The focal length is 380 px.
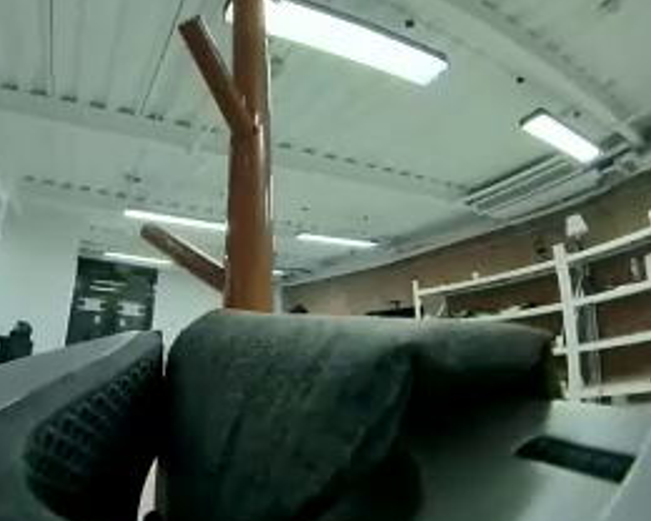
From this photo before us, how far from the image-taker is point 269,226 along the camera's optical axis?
0.790ft

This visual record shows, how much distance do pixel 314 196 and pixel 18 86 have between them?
3.104m

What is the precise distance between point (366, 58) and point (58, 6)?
1.671m

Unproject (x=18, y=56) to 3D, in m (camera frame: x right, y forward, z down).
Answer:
(-1.890, 1.603, -1.254)

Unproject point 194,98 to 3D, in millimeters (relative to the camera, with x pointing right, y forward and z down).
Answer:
(-881, 2396, -1133)

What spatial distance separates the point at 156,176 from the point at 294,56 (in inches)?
87.64

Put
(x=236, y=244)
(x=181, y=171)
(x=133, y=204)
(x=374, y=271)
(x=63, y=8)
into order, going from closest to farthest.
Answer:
(x=236, y=244)
(x=63, y=8)
(x=181, y=171)
(x=133, y=204)
(x=374, y=271)

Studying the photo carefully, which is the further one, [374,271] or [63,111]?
[374,271]

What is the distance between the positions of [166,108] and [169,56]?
604 mm

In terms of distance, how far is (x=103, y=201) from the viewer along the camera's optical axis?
3.970m

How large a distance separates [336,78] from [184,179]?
2069mm

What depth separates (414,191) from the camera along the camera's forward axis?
4.107m

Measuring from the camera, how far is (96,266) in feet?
14.649

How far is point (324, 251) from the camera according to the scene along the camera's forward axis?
5.401 meters

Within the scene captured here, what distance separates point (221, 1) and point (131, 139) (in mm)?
1407

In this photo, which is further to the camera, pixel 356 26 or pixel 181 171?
pixel 181 171

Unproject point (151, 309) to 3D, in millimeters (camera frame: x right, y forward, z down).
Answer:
(-2247, 4810, 748)

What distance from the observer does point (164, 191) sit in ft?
13.089

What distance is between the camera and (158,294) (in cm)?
475.5

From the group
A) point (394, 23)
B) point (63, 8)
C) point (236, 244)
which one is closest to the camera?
point (236, 244)

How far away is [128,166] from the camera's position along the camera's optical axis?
3.329 m

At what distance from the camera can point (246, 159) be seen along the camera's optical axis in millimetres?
244

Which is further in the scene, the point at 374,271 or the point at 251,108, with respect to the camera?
the point at 374,271
